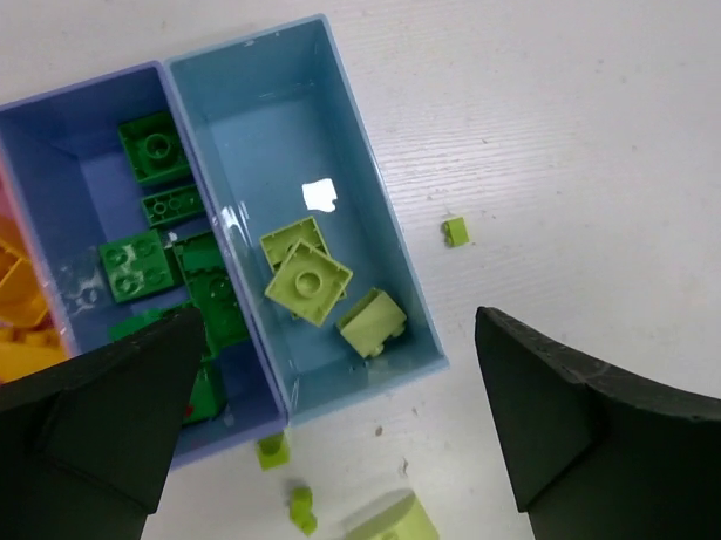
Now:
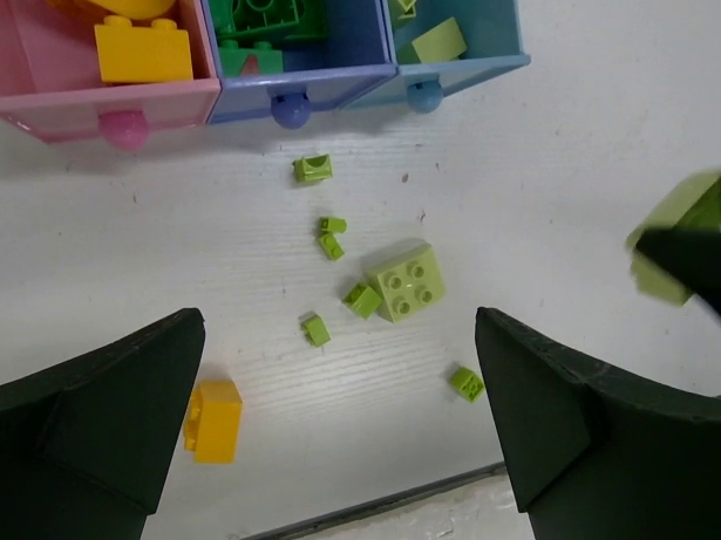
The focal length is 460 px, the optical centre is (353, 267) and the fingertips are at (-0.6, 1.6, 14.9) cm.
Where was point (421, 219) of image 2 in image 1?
[404, 468]
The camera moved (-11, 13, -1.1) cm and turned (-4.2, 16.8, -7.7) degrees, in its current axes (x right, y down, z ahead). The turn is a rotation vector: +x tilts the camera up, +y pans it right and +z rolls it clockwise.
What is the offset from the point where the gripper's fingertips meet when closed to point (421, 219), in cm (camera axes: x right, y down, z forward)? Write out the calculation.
Same point in image 1: (404, 468)
Lens distortion: small
Corrected for the turn = (404, 468) rotated by (4.2, -16.8, 7.7) degrees = (244, 428)
Parallax in y = 428 − 219 = 209 px
Pixels from centre = 428 − 267 = 161 px
Depth = (focal length × move down − pixels from centre × move ahead) ÷ parallax = (460 × 13 − 161 × (-1.1)) ÷ 209 = (5980 − (-177.1)) ÷ 209 = 6157.1 ÷ 209 = 29.5 cm
Right of the camera = (x − centre x) × depth ÷ focal length = (421 − 353) × 29.5 ÷ 460 = 4.4 cm
Down from the camera = (y − centre y) × depth ÷ focal length = (219 − 267) × 29.5 ÷ 460 = -3.1 cm
From the fingertips = (right, down, depth) − fingertips = (4.4, -3.1, 29.5) − (-0.6, 1.6, 14.9) = (5.0, -4.7, 14.6) cm
Between the fingers? no
